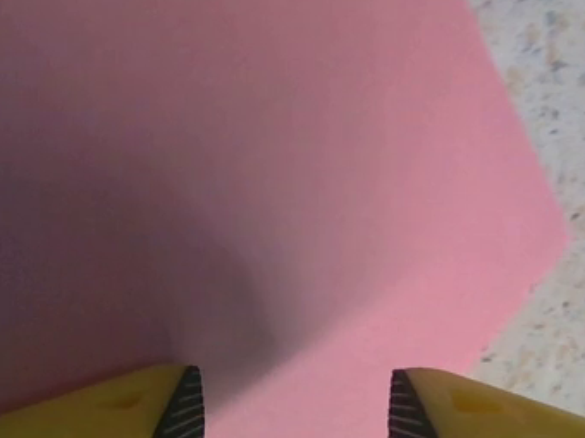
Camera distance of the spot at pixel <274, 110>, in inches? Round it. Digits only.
4
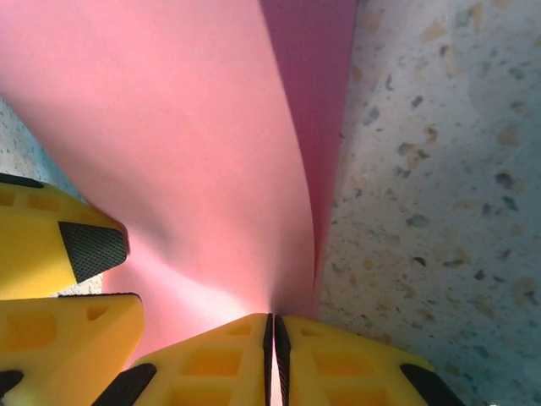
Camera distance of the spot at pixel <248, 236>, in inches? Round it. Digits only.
3
